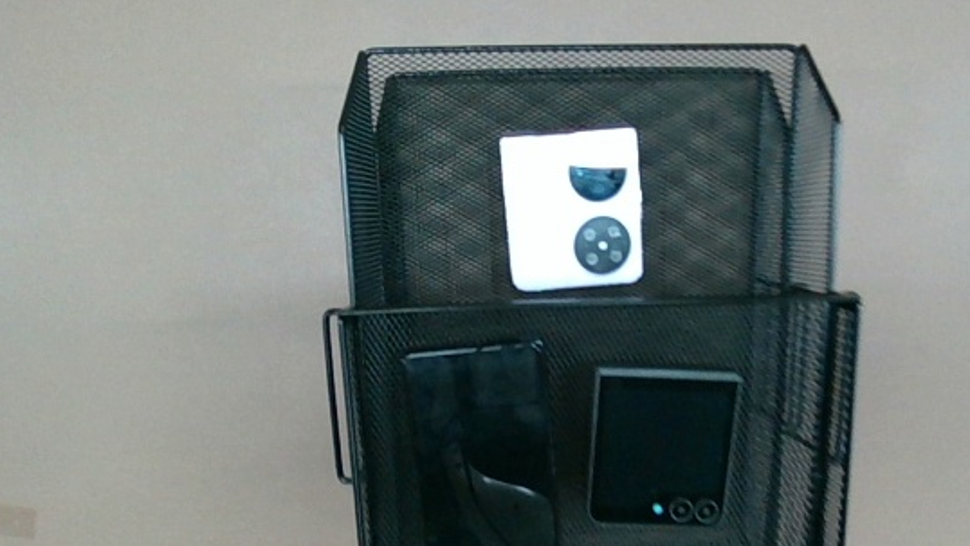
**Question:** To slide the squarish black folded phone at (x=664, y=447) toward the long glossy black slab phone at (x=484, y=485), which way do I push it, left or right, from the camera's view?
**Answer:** left

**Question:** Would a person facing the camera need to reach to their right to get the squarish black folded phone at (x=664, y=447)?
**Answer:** no

